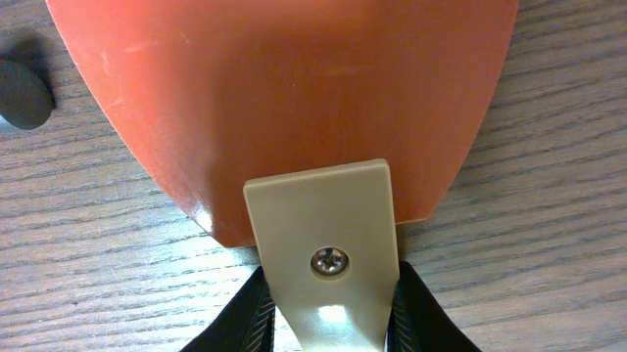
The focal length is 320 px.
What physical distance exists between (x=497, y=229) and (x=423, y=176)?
0.123 feet

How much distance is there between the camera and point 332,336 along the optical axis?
0.09 meters

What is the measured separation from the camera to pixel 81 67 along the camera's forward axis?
0.07 meters

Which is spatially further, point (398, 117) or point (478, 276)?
point (478, 276)

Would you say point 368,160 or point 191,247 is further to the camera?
point 191,247

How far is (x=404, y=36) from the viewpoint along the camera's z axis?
6.3 centimetres

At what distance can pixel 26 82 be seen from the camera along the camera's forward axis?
3.05 inches

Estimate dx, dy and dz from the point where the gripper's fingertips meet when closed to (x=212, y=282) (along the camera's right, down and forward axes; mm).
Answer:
(-31, -1, 5)

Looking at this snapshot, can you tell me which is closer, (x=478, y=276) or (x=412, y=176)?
(x=412, y=176)

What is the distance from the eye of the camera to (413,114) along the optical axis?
6.8 centimetres

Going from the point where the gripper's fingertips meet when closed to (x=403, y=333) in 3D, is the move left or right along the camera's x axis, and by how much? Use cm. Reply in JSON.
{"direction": "right", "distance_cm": 2.3}

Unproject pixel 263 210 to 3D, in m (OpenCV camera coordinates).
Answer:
(-0.011, 0.008, 0.073)

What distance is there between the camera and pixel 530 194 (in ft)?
0.29

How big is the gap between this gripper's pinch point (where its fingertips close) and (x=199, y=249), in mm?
36

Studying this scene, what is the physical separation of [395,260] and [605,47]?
73mm

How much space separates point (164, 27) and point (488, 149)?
0.08 metres

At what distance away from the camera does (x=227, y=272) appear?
0.324ft

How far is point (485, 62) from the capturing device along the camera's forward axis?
0.07 meters

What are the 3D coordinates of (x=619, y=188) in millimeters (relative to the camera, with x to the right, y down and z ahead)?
(86, 4, 87)

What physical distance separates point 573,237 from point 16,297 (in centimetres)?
17.6

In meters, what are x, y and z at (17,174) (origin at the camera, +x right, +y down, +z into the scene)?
(-0.085, 0.000, 0.091)

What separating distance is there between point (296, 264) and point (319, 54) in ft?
0.16

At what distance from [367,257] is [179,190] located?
48mm

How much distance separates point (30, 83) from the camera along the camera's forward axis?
0.08 meters
